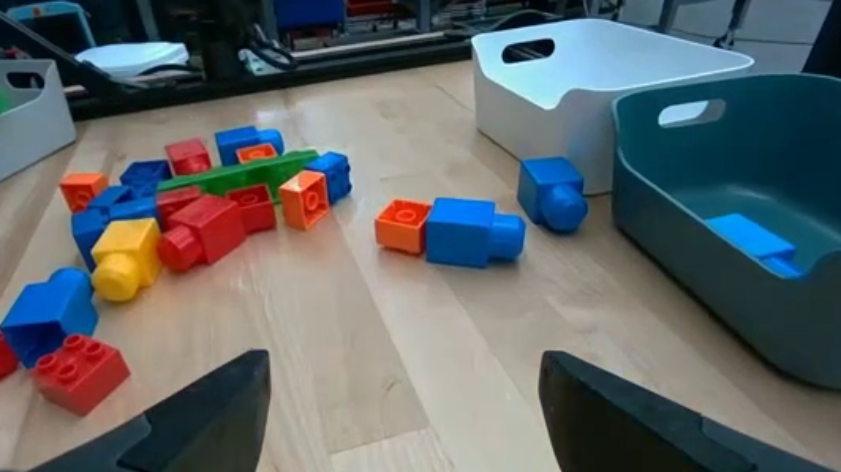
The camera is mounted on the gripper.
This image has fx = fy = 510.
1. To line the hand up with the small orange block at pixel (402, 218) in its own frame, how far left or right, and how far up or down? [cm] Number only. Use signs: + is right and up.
1.9, -2.4
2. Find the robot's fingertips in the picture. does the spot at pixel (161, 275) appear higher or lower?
higher
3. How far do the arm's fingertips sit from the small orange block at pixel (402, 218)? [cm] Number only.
24.2
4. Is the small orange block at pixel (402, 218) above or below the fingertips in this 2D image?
above
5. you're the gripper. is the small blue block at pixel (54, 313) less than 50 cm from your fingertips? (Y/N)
Y
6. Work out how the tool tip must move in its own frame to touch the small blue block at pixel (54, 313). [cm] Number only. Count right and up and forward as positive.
-17.4, -5.5, 15.3
